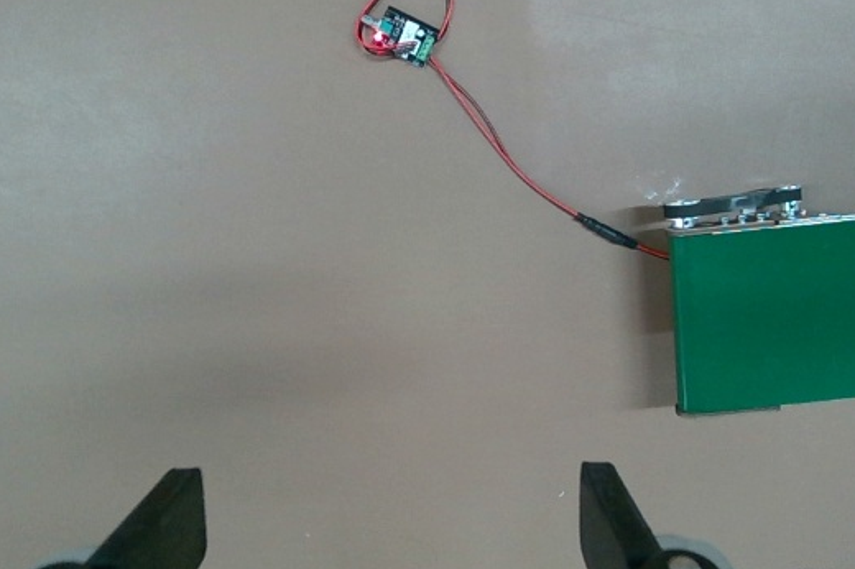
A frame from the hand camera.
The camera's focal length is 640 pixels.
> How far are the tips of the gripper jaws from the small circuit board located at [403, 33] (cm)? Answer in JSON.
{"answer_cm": 44}
